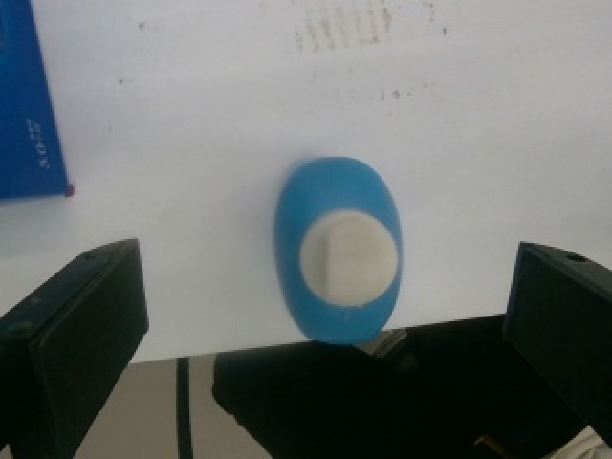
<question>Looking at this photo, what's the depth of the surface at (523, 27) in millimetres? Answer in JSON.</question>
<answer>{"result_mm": 309}</answer>
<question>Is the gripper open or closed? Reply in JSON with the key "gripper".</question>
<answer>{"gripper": "open"}</answer>
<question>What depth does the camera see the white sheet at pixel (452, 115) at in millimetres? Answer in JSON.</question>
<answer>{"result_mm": 315}</answer>
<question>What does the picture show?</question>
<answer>A blue oval object with a round whitish knob-like part sits on a white surface between two dark gripper fingers, with part of a blue box at the upper left.</answer>
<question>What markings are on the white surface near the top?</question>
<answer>small dark smudges and specks</answer>
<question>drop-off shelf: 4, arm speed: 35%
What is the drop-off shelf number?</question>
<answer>The drop-off shelf number is 4.</answer>
